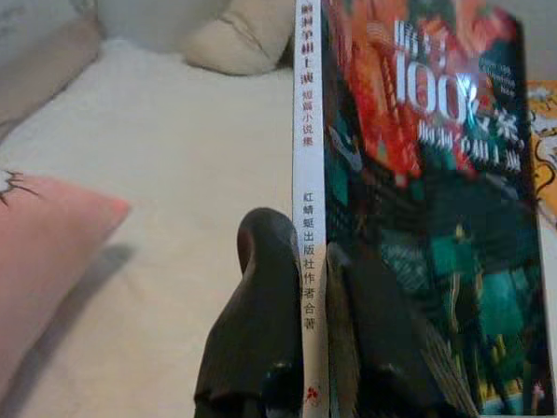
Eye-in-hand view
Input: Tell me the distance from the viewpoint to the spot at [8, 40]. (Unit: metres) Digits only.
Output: 0.618
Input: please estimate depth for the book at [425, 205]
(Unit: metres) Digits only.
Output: 0.146
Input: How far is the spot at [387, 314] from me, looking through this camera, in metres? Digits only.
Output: 0.065
